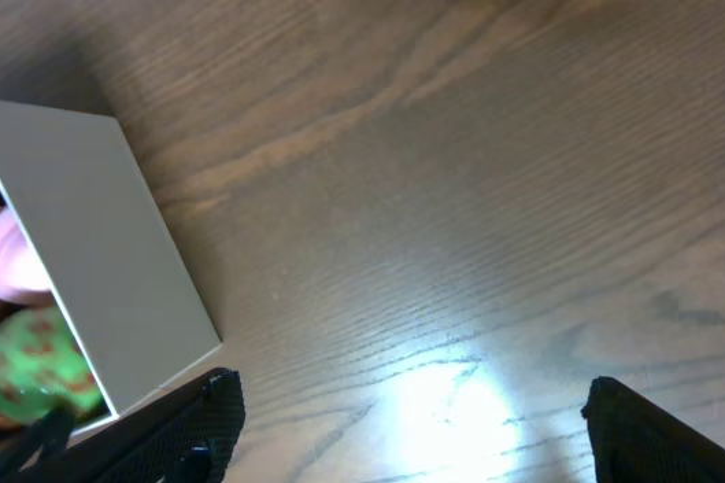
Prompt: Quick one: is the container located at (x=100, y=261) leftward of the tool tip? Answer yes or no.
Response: yes

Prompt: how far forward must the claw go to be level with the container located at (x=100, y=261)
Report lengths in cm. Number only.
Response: 16.1

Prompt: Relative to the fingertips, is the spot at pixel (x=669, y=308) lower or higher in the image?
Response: higher

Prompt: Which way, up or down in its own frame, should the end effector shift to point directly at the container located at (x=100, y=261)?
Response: down

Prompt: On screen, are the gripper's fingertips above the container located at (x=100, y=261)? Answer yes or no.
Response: no

